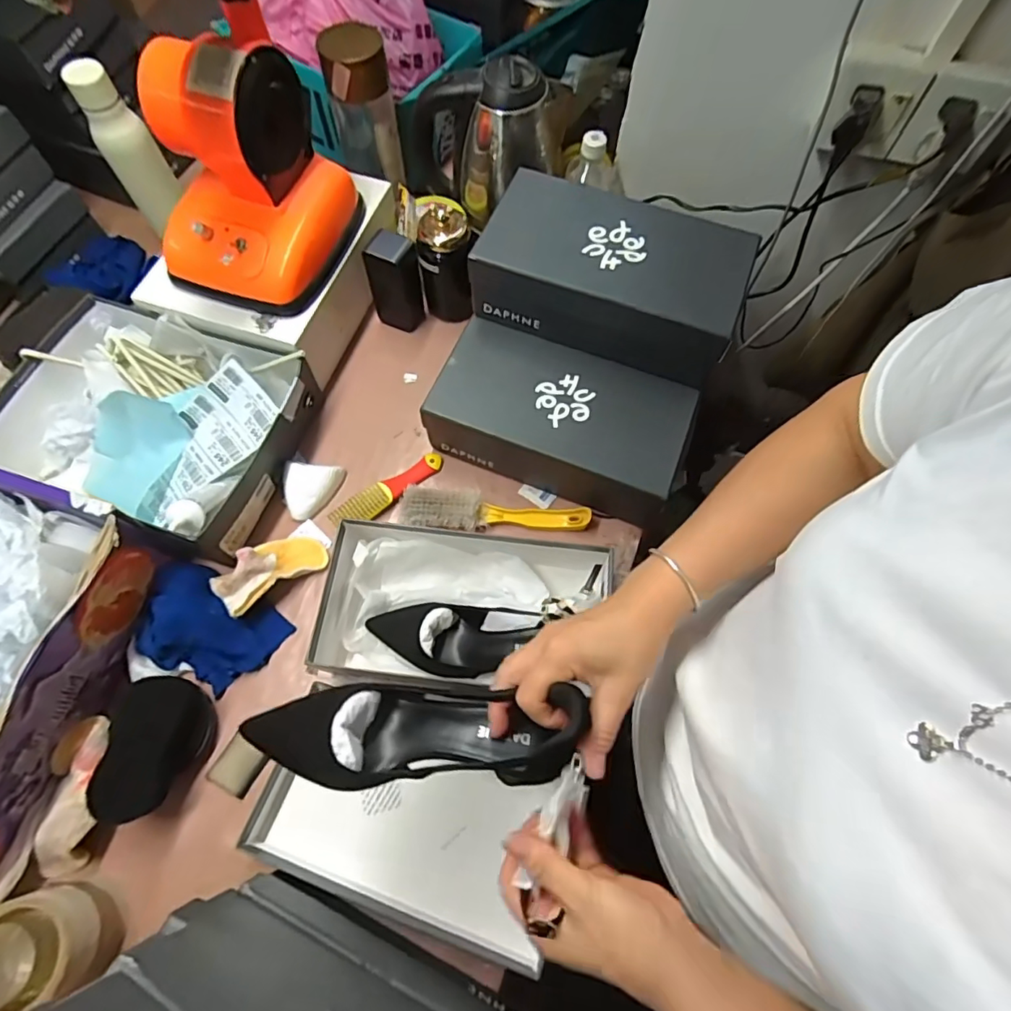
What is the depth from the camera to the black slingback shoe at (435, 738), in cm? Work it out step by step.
Opposite edges: (238, 731), (587, 731)
Actual span parallel to the image plane ≈ 24.9 cm
Apparent span = 587 − 238 = 349 px
Focal length ≈ 550 px
Depth = focal length × actual span ÷ apparent span = 550 × 24.9 ÷ 349 = 39.2 cm
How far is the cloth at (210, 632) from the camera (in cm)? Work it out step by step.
Opposite edges: (151, 588), (269, 661)
Actual span parallel to the image plane ≈ 15.3 cm
Apparent span = √((269 − 151)² + (661 − 588)²) = 139 px
Depth = focal length × actual span ÷ apparent span = 550 × 15.3 ÷ 139 = 60.5 cm
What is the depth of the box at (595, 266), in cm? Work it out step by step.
Opposite edges: (482, 231), (737, 316)
Actual span parallel to the image plane ≈ 32.1 cm
Apparent span = √((737 − 482)² + (316 − 231)²) = 269 px
Depth = focal length × actual span ÷ apparent span = 550 × 32.1 ÷ 269 = 65.6 cm
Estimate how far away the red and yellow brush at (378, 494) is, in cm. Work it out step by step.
Opposite edges: (333, 525), (443, 460)
Actual span parallel to the image plane ≈ 16.1 cm
Apparent span = √((443 − 333)² + (525 − 460)²) = 128 px
Depth = focal length × actual span ÷ apparent span = 550 × 16.1 ÷ 128 = 69.2 cm
